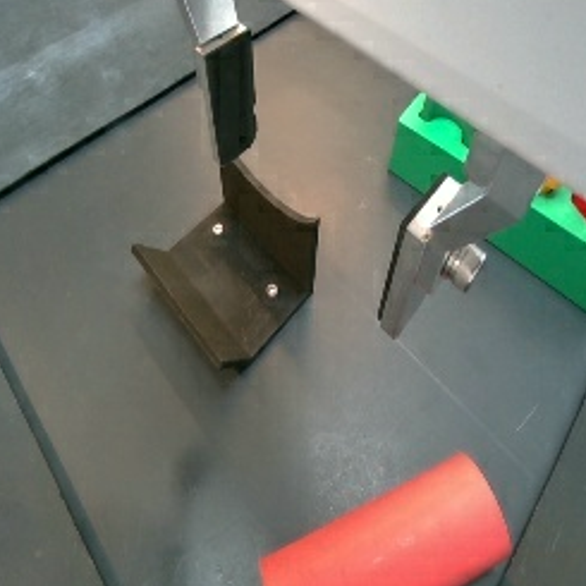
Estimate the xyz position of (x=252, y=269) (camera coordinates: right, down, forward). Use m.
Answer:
(-0.038, -0.017, 0.348)

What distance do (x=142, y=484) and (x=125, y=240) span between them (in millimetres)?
183

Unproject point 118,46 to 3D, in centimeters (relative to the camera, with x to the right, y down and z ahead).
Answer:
(-20.7, -22.0, 43.6)

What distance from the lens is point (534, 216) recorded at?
0.33m

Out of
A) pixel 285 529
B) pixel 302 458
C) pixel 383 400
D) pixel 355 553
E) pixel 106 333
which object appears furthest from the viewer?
pixel 106 333

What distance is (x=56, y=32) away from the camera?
1.329 ft

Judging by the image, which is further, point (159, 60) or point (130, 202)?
point (159, 60)

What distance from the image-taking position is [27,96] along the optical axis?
1.292 feet

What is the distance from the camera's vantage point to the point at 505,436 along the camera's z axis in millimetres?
291

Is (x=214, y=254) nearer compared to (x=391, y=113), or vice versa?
(x=214, y=254)

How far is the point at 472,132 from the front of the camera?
0.35 m

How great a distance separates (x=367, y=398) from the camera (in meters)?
0.30

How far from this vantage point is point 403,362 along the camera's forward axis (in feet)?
1.04

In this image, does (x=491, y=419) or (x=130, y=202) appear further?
(x=130, y=202)

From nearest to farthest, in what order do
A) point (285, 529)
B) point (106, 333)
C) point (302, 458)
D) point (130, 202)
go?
point (285, 529), point (302, 458), point (106, 333), point (130, 202)

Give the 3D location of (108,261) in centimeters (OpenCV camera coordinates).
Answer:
(-17.8, -2.3, 35.7)

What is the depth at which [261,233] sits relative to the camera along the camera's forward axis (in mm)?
349

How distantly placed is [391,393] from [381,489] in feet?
0.19

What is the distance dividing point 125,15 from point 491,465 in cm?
51.6

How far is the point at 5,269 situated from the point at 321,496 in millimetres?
331

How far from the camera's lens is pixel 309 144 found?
17.11 inches

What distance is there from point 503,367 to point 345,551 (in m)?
0.19

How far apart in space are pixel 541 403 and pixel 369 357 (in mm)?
141
